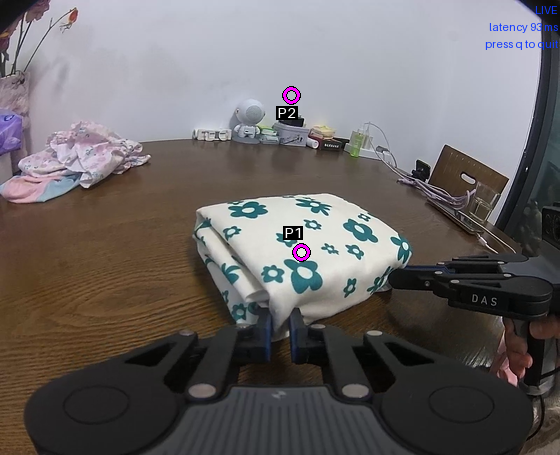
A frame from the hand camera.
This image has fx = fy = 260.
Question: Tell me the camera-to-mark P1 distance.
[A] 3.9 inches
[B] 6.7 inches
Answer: B

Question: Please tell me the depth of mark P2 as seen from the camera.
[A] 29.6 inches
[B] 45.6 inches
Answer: A

